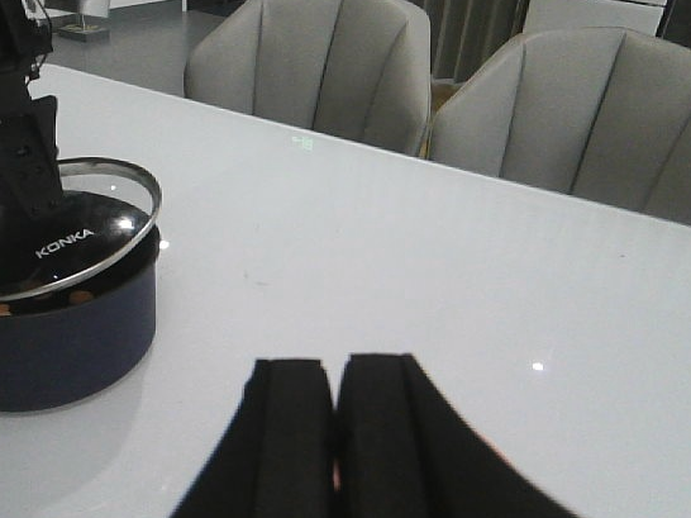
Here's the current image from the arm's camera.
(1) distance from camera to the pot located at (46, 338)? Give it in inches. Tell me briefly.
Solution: About 14.7in.
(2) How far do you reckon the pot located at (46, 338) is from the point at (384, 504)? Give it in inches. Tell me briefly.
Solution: Estimated: 13.8in.
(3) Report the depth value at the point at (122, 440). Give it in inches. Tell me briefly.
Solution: 15.8in from the camera.
